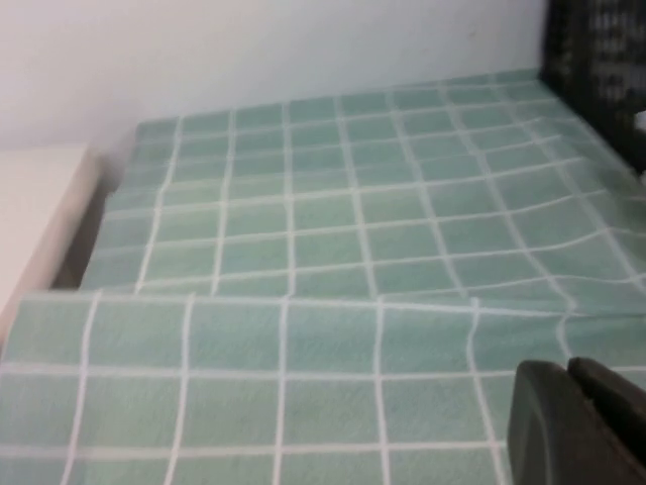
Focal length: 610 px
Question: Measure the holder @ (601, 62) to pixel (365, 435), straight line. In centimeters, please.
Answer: 35.6 centimeters

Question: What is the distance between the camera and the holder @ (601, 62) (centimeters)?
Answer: 47.8 centimeters

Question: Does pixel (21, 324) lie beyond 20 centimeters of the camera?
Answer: yes

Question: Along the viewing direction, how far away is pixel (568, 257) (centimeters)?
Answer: 37.2 centimeters

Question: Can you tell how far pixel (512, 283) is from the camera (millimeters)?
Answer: 352 millimeters

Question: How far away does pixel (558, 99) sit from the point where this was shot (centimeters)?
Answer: 55.1 centimeters

